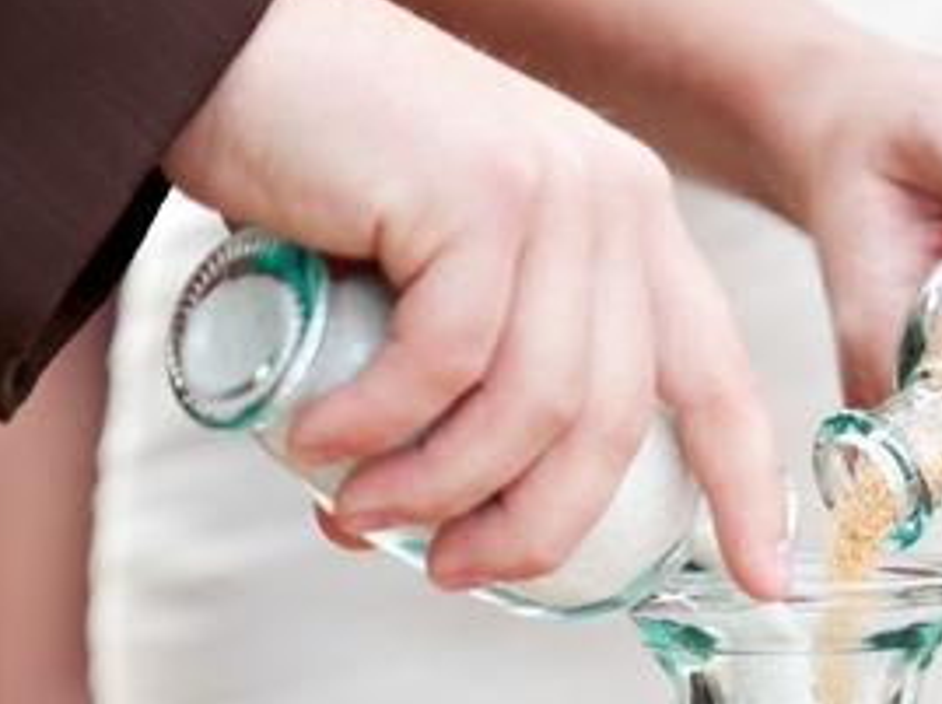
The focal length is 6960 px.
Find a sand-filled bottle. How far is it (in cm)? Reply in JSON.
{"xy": [337, 330], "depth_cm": 138.2}
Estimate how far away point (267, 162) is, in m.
1.400
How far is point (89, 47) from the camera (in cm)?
140.9
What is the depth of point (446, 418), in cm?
138.8
